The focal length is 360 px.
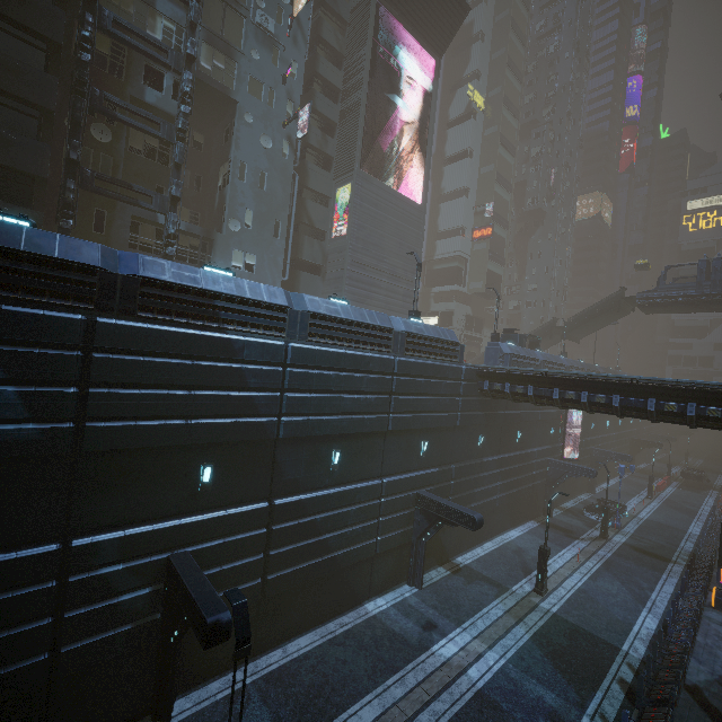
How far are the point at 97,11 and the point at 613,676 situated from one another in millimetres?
37398

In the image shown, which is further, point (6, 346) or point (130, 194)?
point (130, 194)

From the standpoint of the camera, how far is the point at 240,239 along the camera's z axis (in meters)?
25.0

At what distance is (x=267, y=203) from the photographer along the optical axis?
26.1 metres

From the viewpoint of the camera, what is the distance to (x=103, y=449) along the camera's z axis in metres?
9.90

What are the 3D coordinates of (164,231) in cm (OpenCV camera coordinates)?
(-1114, -731, 2044)

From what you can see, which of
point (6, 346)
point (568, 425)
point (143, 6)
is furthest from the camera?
point (568, 425)

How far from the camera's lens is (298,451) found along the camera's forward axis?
47.2ft

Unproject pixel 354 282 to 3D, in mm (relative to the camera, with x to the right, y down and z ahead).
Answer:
(-517, -6533, 30078)

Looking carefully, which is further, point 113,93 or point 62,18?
point 113,93

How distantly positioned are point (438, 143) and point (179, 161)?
51530 millimetres

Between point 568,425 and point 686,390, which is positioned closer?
point 686,390

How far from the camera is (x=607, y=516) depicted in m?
27.5

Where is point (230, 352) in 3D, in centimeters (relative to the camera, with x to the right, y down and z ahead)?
(-437, -28, 1211)

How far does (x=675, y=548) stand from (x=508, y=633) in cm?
2017

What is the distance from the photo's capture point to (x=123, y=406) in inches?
400

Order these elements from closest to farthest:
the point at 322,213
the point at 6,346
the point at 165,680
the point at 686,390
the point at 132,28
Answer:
the point at 6,346 → the point at 165,680 → the point at 686,390 → the point at 132,28 → the point at 322,213

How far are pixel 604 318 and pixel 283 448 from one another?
41515 millimetres

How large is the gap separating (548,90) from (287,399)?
83.3m

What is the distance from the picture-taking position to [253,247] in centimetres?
2558

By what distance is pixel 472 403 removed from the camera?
2250 cm

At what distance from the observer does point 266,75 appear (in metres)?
25.5

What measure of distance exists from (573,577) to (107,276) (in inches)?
1088
